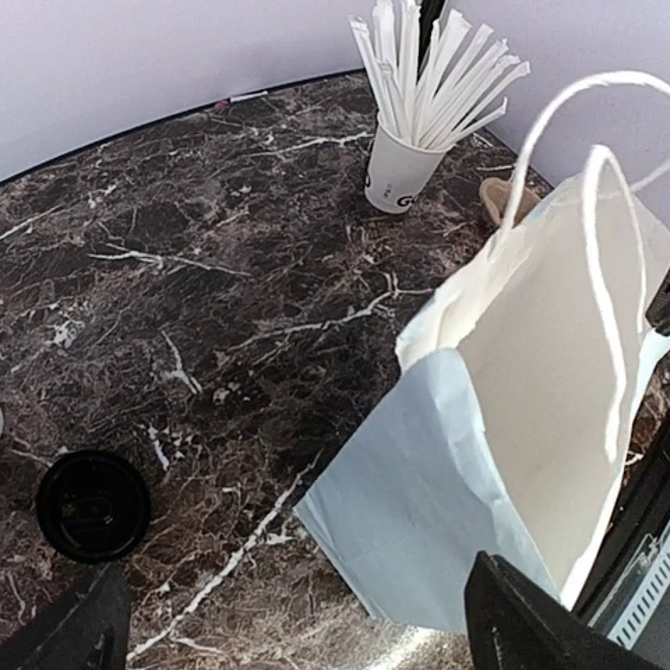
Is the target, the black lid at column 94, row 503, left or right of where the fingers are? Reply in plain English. Horizontally, the black lid at column 94, row 503 is offset from the gripper to the left.
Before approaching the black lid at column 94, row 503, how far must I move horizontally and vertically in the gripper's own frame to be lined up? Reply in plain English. The in-plane displacement from the gripper axis to the black lid at column 94, row 503 amounts to 0.154 m to the left and 0.167 m down.
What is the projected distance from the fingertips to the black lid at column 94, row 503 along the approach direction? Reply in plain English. The approach-axis offset between the TCP and the black lid at column 94, row 503 is 0.192 m.
